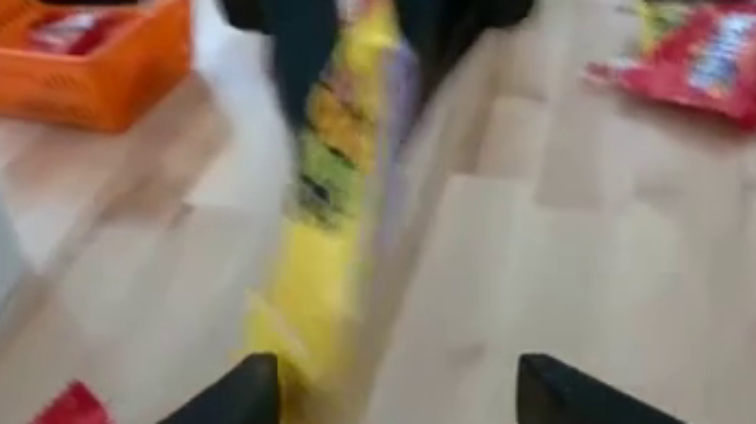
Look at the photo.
In this image, the yellow packet at x=309, y=304 sits on the gripper's left.
